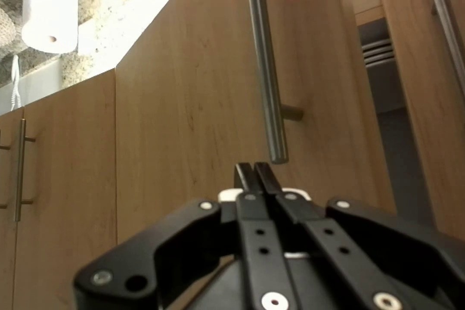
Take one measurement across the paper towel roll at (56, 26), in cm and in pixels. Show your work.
Real span ~ 15.1 cm
Endpoints: (23, 26), (77, 26)
Span in the image = 77 - 23 = 54 px
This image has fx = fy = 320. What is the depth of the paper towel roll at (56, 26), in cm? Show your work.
Depth = focal length * real span / span in the image = 320 * 15.1 / 54 = 89.5 cm
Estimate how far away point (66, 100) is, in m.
0.61
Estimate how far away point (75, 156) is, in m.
0.57
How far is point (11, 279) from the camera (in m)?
0.61
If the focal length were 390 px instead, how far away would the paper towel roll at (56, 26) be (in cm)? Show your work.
Depth = focal length * real span / span in the image = 390 * 15.1 / 54 = 109.1 cm
